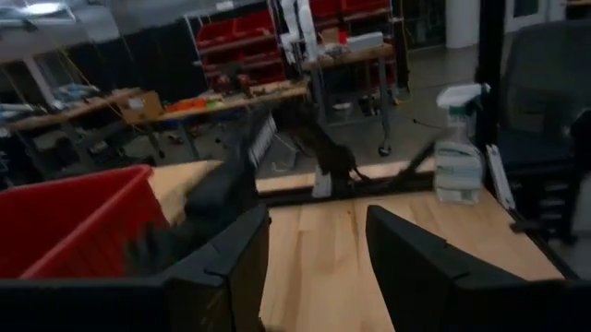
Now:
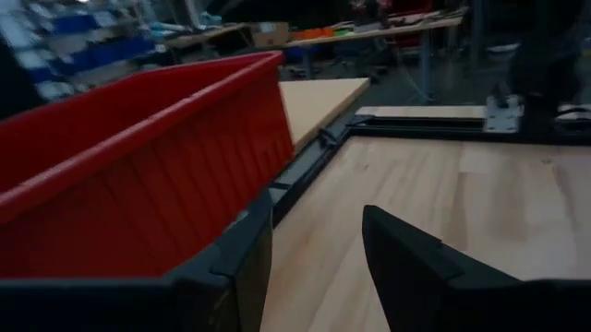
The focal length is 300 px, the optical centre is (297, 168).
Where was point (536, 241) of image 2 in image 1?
[339, 271]
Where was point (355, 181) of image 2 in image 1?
hidden
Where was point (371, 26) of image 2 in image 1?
[237, 96]
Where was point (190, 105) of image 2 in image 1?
[77, 238]
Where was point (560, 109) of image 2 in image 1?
[350, 174]
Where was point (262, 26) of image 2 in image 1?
[131, 102]
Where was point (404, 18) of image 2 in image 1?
[264, 88]
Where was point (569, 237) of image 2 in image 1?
[355, 263]
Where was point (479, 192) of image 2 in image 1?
[310, 244]
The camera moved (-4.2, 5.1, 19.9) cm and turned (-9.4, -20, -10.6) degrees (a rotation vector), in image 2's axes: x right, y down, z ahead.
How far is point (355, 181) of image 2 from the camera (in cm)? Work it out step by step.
In image 1: hidden, so can't triangulate
Depth ≈ 56.7 cm
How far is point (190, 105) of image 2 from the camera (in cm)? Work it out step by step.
In image 1: (77, 238)
Lens distortion: small
Without the rotation = (77, 238) rotated by (9.4, 20, 10.6) degrees = (208, 155)
Shift in y = 155 - 105 = 50 px
Pixels from centre = 155 - 168 = -13 px
Depth = (focal length * move down - pixels from centre * move ahead) / shift = (300 * 5.1 - (-13) * 19.9) / 50 = (1530 - (-258.7)) / 50 = 1788.7 / 50 = 35.8 cm
